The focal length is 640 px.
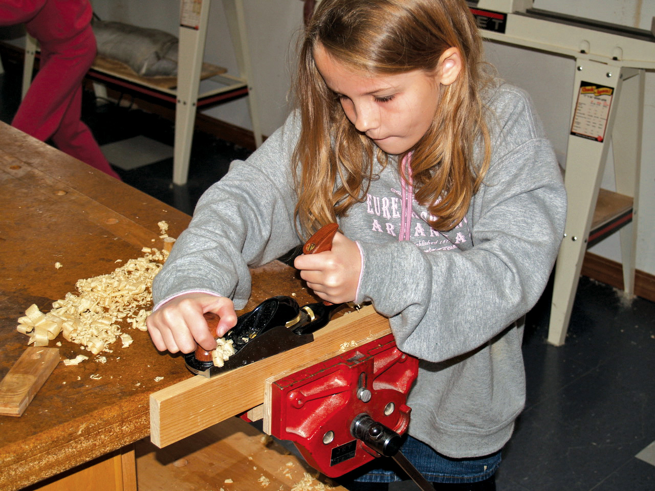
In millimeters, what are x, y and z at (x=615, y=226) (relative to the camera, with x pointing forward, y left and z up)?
(2504, -1134, 76)

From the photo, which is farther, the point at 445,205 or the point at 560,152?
the point at 560,152

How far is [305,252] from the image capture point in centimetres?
82

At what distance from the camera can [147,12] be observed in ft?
14.7

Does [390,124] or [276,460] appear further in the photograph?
[276,460]

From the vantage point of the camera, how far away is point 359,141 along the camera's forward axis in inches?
43.3

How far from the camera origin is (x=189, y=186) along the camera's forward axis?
3.52 metres

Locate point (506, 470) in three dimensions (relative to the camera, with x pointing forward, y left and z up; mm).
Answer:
(1877, -530, -664)

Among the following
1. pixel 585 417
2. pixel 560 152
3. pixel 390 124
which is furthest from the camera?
pixel 560 152

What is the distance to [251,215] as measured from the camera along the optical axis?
42.2 inches

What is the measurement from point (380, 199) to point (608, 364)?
5.30 ft

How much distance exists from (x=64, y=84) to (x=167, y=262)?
2366 millimetres

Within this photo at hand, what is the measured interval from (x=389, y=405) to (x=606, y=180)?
2.19m

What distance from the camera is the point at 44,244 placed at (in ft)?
3.74

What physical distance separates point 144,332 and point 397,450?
15.8 inches

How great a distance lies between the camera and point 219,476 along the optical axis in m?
1.15

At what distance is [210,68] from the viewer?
372cm

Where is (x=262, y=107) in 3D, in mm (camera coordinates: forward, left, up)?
(3951, 405, 857)

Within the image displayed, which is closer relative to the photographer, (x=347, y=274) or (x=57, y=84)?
(x=347, y=274)

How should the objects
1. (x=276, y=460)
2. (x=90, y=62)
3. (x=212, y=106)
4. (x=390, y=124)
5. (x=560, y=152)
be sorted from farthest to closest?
(x=212, y=106)
(x=90, y=62)
(x=560, y=152)
(x=276, y=460)
(x=390, y=124)

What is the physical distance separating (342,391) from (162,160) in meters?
3.24

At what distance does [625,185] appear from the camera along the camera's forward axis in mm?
2549

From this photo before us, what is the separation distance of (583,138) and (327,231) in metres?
1.61
